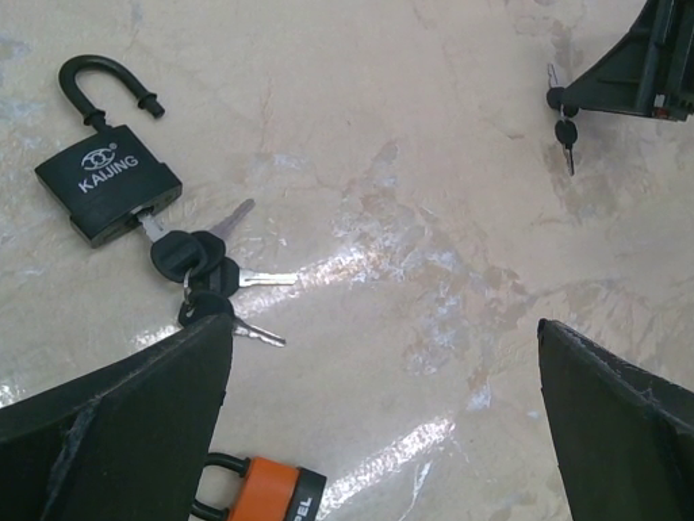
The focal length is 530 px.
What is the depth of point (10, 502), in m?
0.065
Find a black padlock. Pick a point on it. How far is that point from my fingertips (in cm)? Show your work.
Where the fingertips would meet: pixel (382, 329), depth ≈ 14.8 cm
Black padlock: pixel (110, 177), depth ≈ 27.7 cm
Ahead = object depth - fingertip depth = 27.7 - 14.8 = 12.9 cm
Right of the fingertips ≈ -15.1 cm
Down from the fingertips ≈ -5.8 cm
Total distance = sqrt(ahead^2 + right^2 + down^2) = sqrt(12.9^2 + (-15.1)^2 + (-5.8)^2) = 20.7 cm
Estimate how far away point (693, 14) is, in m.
0.382
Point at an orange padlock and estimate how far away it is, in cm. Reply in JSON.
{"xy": [271, 514], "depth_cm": 26.9}
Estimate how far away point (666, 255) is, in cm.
51.0
